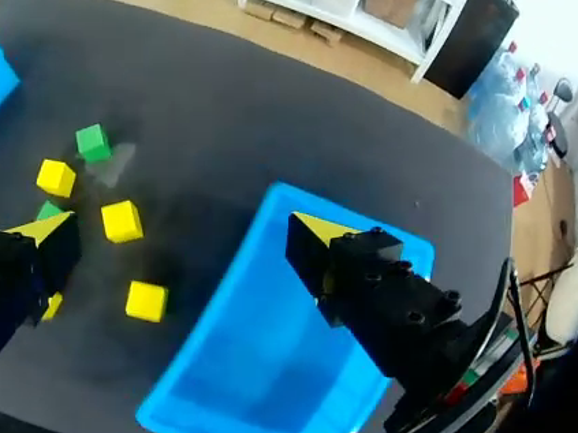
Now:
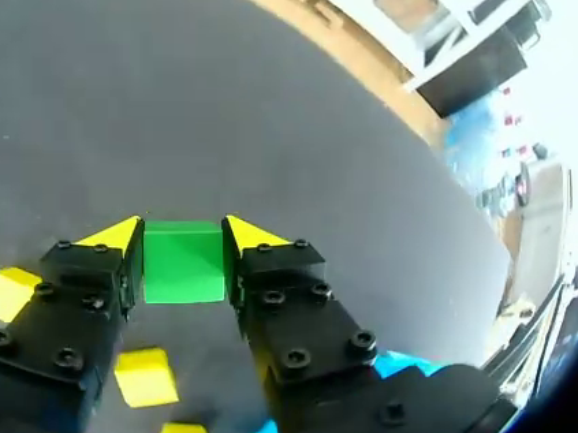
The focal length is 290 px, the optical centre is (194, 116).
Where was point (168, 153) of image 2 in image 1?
[142, 104]
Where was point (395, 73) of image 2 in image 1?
[401, 69]
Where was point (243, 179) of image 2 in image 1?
[183, 110]
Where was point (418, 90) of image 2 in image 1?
[427, 78]
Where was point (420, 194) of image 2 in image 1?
[332, 109]
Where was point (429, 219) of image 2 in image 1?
[348, 126]
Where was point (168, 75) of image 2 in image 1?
[142, 70]
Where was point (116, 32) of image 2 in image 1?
[115, 56]
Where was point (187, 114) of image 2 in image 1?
[152, 85]
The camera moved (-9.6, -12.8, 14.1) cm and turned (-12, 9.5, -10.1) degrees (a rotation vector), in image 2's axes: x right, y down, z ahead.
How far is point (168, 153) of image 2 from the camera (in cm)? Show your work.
Match in image 1: (142, 104)
Lens distortion: small
Without the rotation = (142, 104) rotated by (12, -9.5, 10.1) degrees = (96, 26)
Shift in y = 26 - 153 = -127 px
Pixels from centre = 26 - 116 = -90 px
Depth = (focal length * move down - pixels from centre * move ahead) / shift = (290 * (-12.8) - (-90) * 14.1) / (-127) = (-3712 - (-1269)) / (-127) = -2443 / (-127) = 19.2 cm
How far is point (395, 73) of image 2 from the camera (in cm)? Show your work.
Match in image 1: (401, 69)
Lens distortion: too large to triangulate
Depth by eye: about 123.2 cm
